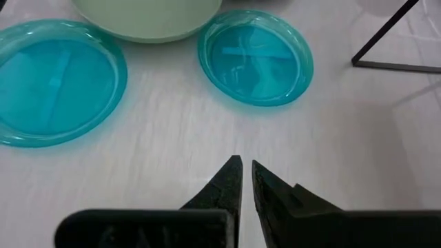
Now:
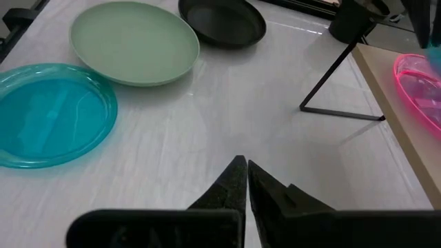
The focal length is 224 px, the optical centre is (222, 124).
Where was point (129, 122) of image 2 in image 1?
[142, 87]
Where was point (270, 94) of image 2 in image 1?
[312, 44]
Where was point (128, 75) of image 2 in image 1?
[138, 29]
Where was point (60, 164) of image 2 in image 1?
[68, 139]
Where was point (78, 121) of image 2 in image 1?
[85, 88]
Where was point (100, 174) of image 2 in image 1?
[114, 150]
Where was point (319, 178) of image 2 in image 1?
[376, 148]
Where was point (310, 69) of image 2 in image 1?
[364, 10]
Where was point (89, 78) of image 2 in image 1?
[91, 36]
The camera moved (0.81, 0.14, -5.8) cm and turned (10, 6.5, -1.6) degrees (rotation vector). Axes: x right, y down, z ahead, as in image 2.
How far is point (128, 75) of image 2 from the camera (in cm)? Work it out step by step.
Match in image 1: (138, 29)
Lens distortion: small
Without the rotation = (138, 29) rotated by (-10, -6.5, 1.6) degrees = (116, 66)
Disparity in x = 116 - 128 = -12 px
Pixels from centre = 116 - 222 = -106 px
Depth = (focal length * move right - pixels from centre * move ahead) / disparity = (224 * 0.81 - (-106) * (-5.8)) / (-12) = (181.44 - 614.8) / (-12) = -433.36 / (-12) = 36.1 cm
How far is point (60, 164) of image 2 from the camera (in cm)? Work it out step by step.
Match in image 1: (68, 139)
Lens distortion: small
Without the rotation = (68, 139) rotated by (-10, -6.5, 1.6) degrees = (21, 177)
Disparity in x = 21 - 60 = -39 px
Pixels from centre = 21 - 222 = -201 px
Depth = (focal length * move right - pixels from centre * move ahead) / disparity = (224 * 0.81 - (-201) * (-5.8)) / (-39) = (181.44 - 1165.8) / (-39) = -984.36 / (-39) = 25.2 cm
